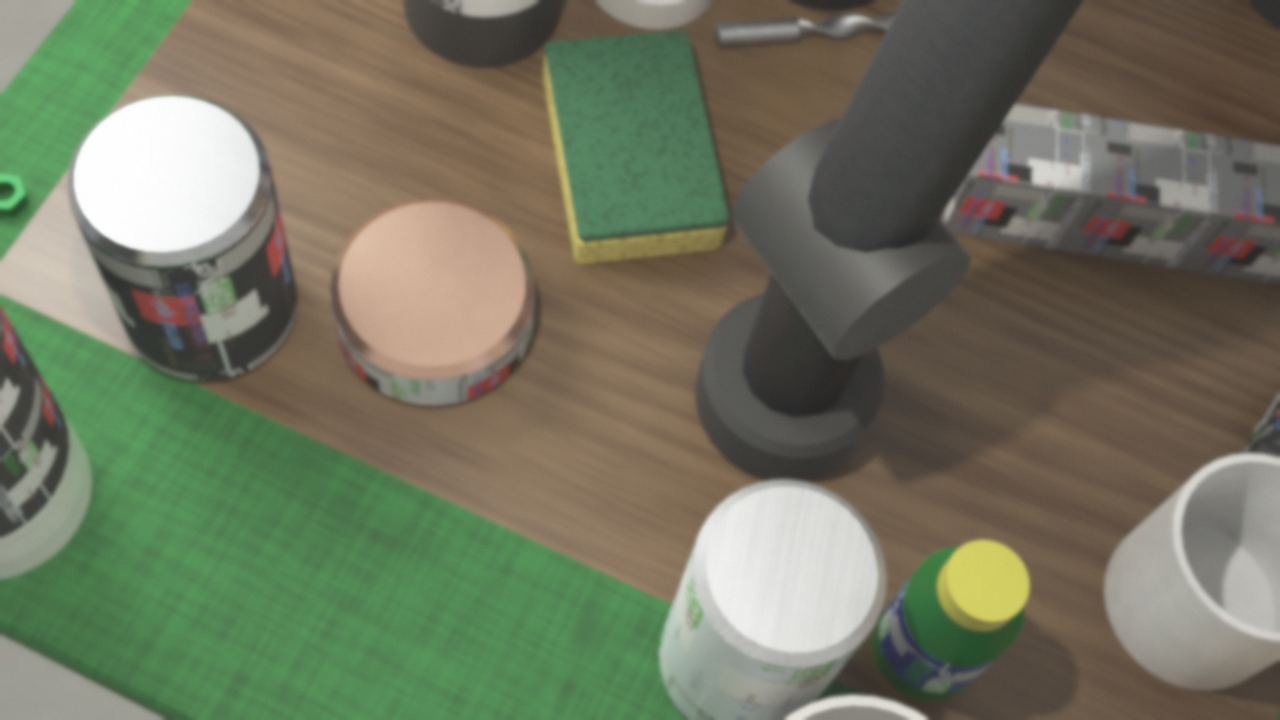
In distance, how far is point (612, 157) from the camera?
2.366ft

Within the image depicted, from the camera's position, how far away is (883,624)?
0.646 m

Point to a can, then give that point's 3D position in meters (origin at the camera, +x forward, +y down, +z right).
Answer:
(186, 235), at (0.593, -0.045, -0.165)

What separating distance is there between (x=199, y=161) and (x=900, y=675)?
33.5 centimetres

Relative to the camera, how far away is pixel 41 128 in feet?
2.404

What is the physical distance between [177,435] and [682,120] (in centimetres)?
25.9

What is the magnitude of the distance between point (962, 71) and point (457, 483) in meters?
0.302

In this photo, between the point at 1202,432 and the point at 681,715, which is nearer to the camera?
the point at 681,715

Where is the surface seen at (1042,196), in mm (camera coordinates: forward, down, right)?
(714, -72, 177)

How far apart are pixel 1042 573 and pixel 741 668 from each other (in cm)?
19.0

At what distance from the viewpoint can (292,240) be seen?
720 millimetres

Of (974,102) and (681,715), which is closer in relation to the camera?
(974,102)

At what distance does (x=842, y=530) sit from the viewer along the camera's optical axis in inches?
21.82

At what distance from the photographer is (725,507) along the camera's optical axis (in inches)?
21.88

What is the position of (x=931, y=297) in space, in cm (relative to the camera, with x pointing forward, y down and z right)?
(57.8, -2.2, 10.4)

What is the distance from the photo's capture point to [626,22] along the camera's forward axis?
2.576 ft

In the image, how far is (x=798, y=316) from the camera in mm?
595
